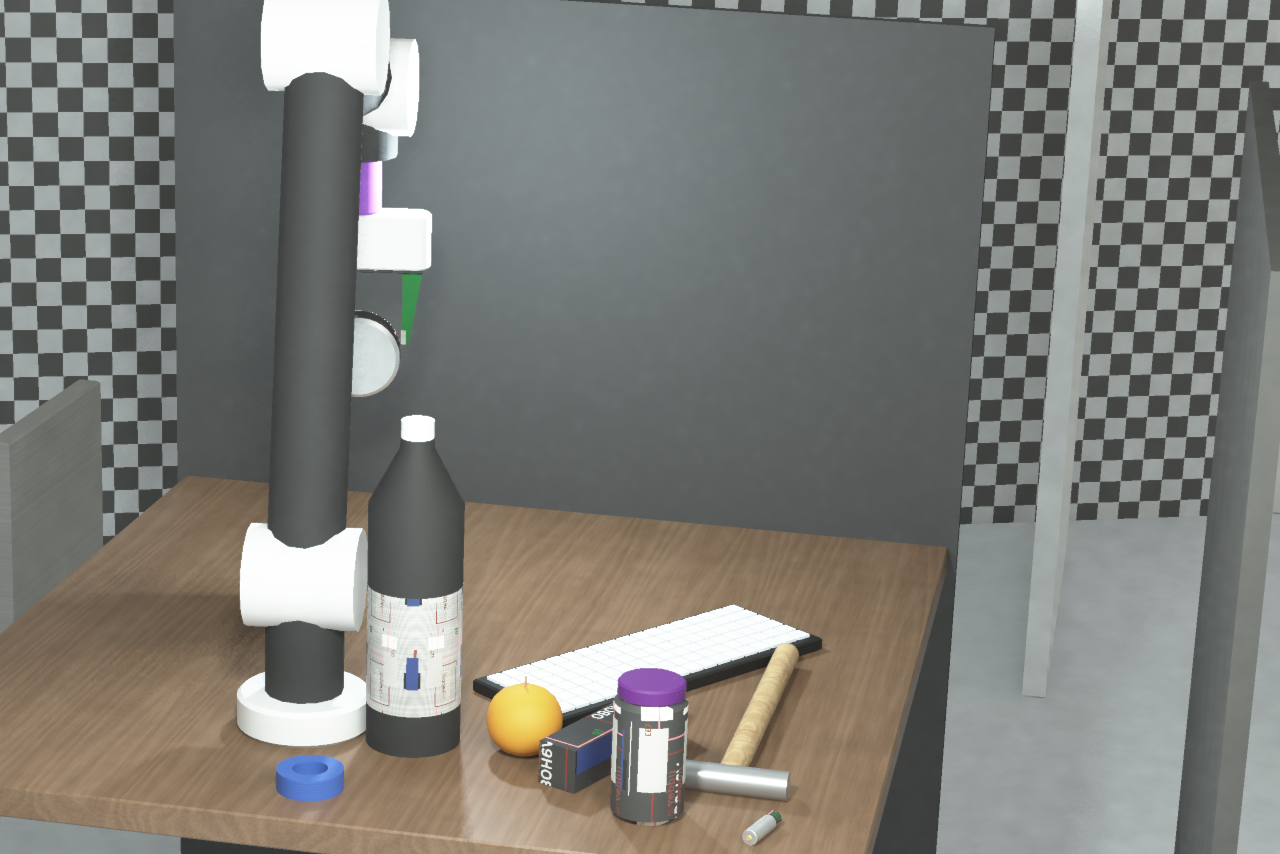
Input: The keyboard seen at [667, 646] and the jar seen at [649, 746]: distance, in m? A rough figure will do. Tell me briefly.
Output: Best guess: 0.4 meters.
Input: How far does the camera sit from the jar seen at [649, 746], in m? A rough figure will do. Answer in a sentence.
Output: That's 2.5 meters.
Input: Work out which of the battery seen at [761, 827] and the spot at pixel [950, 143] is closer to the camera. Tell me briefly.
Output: The battery seen at [761, 827], by the look of it.
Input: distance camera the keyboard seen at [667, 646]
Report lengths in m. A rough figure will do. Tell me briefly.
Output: Roughly 2.9 meters from the viewpoint.
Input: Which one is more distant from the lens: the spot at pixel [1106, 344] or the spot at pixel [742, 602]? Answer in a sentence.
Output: The more distant is the spot at pixel [1106, 344].
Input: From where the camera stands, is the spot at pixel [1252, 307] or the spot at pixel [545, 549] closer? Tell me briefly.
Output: Closer: the spot at pixel [1252, 307]
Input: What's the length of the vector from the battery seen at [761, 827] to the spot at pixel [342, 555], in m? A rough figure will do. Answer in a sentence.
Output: I'd say 0.5 meters.
